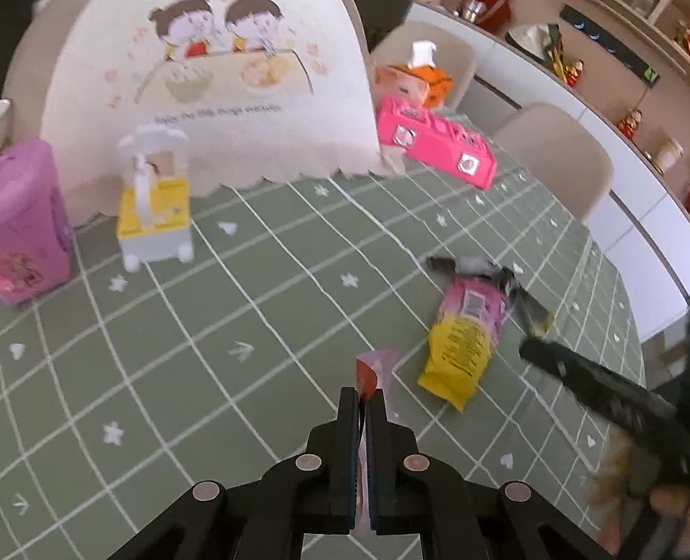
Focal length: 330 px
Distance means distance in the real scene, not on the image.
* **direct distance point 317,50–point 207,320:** 26.9 cm.
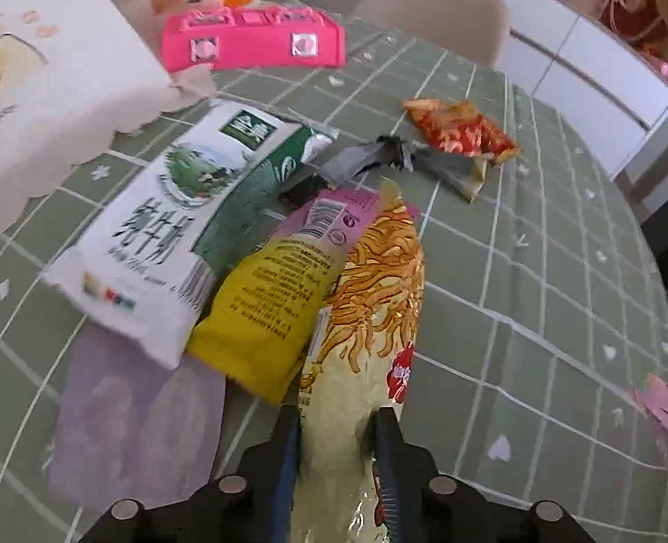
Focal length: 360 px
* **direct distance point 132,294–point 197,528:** 9.8 cm.
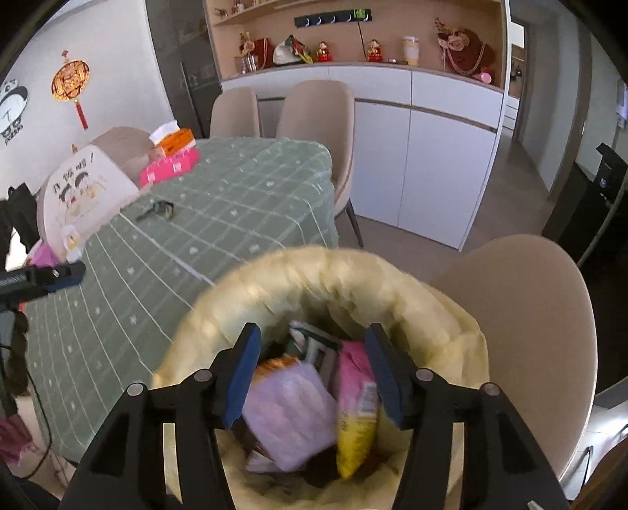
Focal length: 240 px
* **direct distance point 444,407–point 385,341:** 4.3 cm.
